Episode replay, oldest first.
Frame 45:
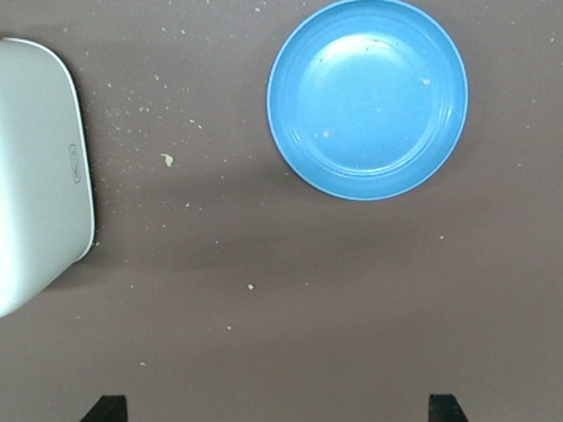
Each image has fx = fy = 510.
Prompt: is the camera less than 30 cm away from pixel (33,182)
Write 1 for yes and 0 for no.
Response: 0

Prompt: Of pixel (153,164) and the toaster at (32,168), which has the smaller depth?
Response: The toaster at (32,168)

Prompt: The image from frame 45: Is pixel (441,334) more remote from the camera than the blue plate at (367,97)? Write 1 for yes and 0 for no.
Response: 1

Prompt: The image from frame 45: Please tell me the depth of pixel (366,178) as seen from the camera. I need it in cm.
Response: Roughly 53.4 cm

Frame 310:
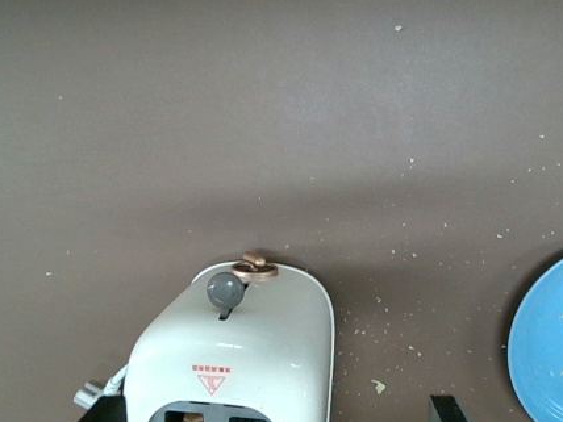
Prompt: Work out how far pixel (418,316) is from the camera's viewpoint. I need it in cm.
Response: Roughly 45.8 cm

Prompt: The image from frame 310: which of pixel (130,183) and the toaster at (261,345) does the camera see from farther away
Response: Pixel (130,183)

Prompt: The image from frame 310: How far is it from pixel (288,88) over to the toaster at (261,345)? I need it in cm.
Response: Roughly 23.0 cm

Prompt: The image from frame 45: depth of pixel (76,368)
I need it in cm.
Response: Roughly 61.9 cm

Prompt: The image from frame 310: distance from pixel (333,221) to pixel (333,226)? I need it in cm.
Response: Roughly 0.5 cm

